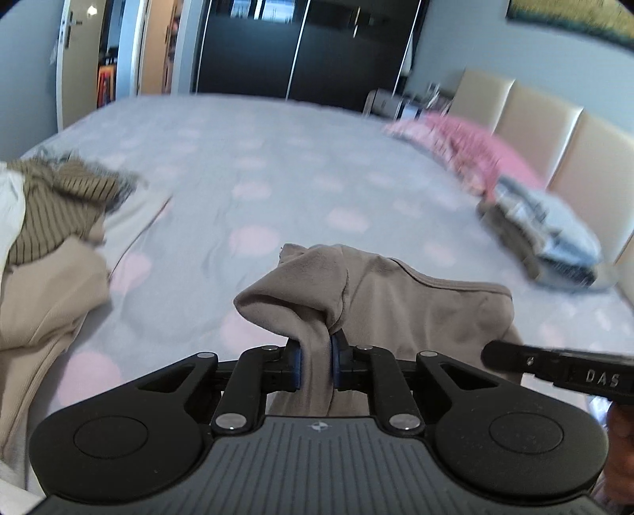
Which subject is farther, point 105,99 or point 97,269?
point 105,99

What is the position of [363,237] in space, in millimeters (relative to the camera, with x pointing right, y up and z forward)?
(76, 46, 488)

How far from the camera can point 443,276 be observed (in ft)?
1.494

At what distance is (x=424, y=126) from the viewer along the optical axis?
3.920 feet

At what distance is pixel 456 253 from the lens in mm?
527

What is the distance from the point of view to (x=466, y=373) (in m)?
0.080

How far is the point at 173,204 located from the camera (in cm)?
43.8

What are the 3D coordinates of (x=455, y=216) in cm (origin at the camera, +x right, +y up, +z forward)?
(33.8, 11.9, 67.1)

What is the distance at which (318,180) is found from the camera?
2.074 feet

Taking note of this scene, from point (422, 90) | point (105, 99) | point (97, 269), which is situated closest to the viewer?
point (97, 269)

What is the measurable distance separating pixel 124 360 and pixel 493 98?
1.839 metres

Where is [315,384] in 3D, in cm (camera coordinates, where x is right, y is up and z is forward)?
(-0.2, -5.7, 13.3)

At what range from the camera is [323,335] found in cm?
13.9

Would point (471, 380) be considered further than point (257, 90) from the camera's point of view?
No

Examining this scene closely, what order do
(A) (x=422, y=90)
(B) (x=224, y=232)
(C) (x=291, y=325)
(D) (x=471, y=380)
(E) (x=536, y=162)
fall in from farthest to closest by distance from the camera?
(A) (x=422, y=90) → (E) (x=536, y=162) → (B) (x=224, y=232) → (C) (x=291, y=325) → (D) (x=471, y=380)

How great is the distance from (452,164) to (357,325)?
113.2 centimetres

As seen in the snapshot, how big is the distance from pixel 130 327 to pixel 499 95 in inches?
70.90

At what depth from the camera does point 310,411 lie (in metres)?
0.130

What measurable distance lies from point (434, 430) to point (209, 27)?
8.664 feet

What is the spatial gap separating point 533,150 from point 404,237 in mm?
1118

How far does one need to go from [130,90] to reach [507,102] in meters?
3.720

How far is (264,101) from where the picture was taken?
1.284 meters

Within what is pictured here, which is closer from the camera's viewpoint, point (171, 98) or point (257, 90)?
point (171, 98)
